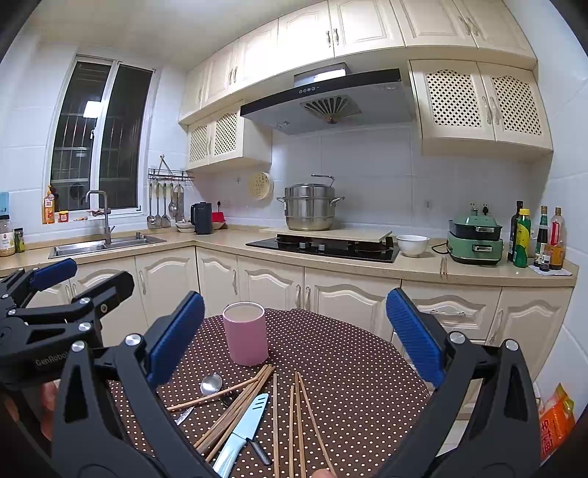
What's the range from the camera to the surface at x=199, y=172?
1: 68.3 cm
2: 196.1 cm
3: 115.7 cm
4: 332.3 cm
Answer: 2
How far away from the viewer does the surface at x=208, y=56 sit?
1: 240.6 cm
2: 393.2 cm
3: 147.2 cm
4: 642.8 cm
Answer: 3
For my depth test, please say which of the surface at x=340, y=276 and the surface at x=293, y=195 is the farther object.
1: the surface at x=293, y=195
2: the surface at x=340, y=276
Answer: 1
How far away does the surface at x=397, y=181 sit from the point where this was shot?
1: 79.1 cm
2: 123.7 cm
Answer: 2
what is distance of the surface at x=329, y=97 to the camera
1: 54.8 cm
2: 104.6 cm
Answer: 2
